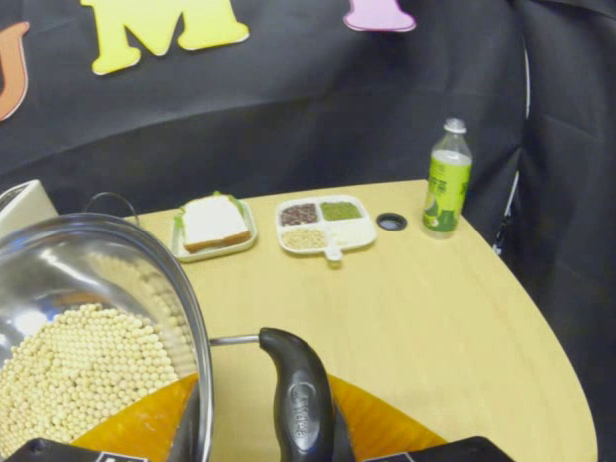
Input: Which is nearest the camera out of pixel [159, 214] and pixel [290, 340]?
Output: pixel [290, 340]
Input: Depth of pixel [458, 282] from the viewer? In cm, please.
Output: 41.6
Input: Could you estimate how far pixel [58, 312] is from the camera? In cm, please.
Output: 19.6
